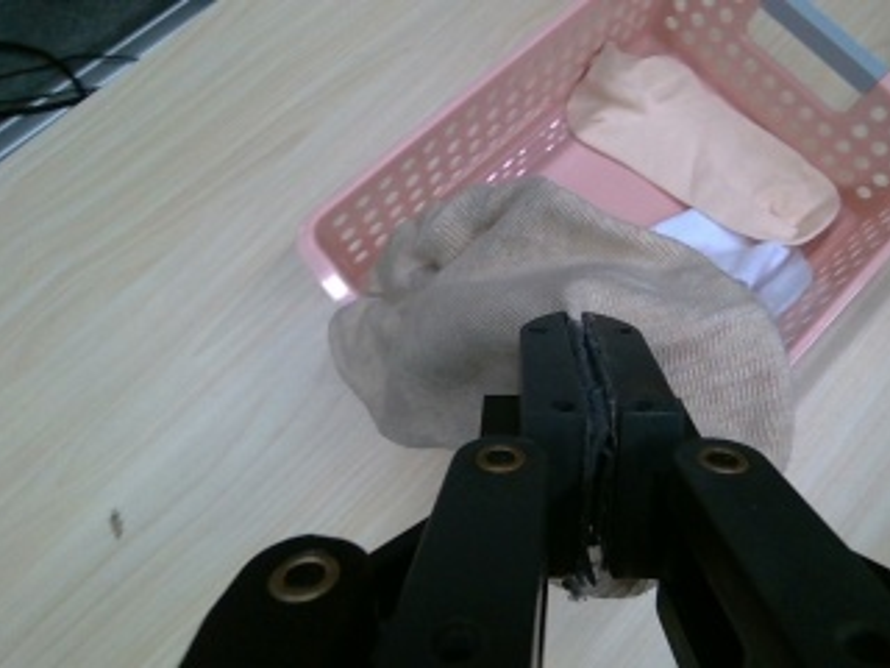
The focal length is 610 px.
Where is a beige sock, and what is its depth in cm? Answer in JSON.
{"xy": [546, 304], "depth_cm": 13.2}
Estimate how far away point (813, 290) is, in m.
0.340
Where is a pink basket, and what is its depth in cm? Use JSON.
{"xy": [351, 221], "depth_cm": 30.9}
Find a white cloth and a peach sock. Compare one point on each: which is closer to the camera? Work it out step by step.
White cloth: pixel (746, 257), depth ≈ 35.4 cm
Peach sock: pixel (705, 137), depth ≈ 39.6 cm
Depths: 35.4 < 39.6
Closer to the camera: white cloth
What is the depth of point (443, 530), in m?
0.061
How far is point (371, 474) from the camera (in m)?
0.342
